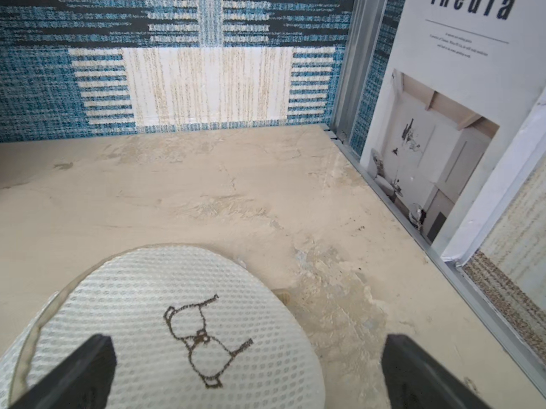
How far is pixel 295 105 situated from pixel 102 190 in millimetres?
334

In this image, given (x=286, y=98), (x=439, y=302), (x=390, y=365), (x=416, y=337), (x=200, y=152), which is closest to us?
(x=390, y=365)

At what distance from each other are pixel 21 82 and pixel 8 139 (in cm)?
9.0

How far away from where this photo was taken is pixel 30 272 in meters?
0.227

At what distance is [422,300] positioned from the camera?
0.255 meters

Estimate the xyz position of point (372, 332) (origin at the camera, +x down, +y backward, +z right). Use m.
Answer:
(0.090, -0.228, 0.074)

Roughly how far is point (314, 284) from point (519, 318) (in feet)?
0.627

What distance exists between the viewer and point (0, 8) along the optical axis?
0.317 metres

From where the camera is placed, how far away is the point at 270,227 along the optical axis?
0.300 meters

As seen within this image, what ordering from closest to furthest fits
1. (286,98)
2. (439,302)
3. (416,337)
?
(416,337) < (439,302) < (286,98)

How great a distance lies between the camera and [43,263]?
9.25 inches

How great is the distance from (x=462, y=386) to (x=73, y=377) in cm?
9.9

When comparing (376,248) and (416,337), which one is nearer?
(416,337)

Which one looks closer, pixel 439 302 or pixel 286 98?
pixel 439 302

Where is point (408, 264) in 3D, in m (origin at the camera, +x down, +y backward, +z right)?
(0.052, -0.284, 0.126)

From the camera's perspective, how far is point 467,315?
0.250 meters

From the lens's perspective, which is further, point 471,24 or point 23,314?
point 471,24

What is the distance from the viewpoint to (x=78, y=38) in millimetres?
358

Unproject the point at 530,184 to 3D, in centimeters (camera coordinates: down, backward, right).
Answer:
(-1.6, -25.7, 21.3)

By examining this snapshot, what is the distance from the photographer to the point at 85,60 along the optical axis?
0.373 meters

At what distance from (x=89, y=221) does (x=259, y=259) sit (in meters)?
0.176

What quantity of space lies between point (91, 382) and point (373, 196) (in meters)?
0.333

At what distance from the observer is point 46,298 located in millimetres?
214
